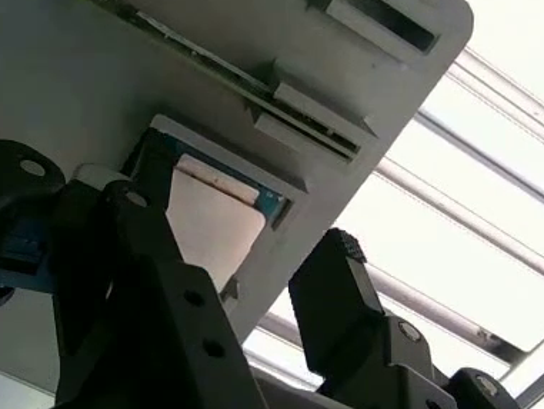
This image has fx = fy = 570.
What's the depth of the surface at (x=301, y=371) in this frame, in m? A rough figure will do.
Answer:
0.25 m
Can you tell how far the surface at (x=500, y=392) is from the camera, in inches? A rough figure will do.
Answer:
5 in
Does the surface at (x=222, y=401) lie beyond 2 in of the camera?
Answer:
Yes
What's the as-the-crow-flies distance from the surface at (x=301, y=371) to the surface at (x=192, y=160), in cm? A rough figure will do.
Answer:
12 cm
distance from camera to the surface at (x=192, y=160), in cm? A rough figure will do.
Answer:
18 cm
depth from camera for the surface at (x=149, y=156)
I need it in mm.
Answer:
139 mm
